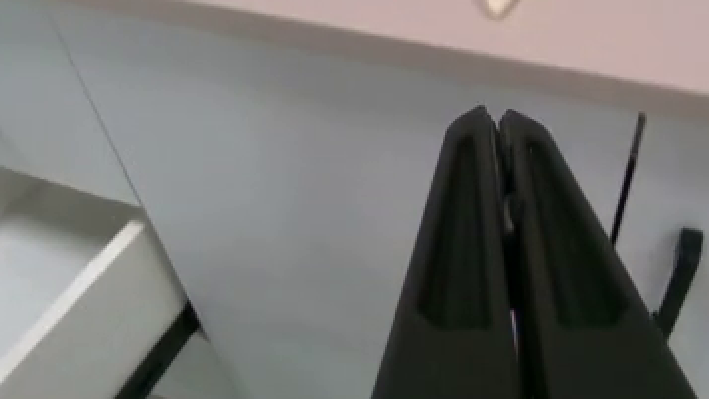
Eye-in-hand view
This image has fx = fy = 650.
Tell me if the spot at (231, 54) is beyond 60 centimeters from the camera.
no
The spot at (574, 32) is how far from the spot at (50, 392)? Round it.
52 centimeters
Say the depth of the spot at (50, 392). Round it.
60 centimeters
